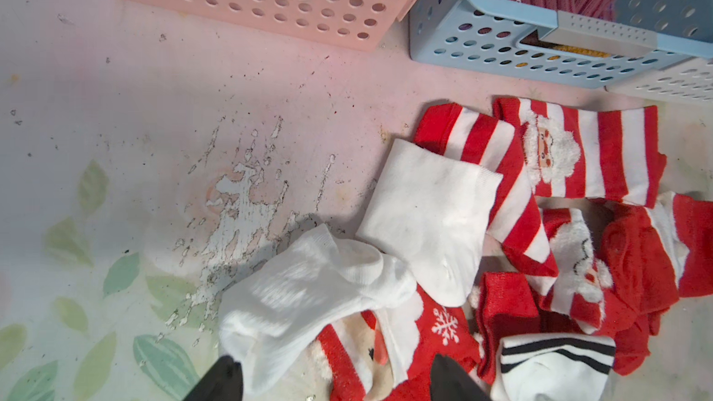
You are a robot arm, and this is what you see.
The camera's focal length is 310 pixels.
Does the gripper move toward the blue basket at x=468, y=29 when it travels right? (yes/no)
Yes
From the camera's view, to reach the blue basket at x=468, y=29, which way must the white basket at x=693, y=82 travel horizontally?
left
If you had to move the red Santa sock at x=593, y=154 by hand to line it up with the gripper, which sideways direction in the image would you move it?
left
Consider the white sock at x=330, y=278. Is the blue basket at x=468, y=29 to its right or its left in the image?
right
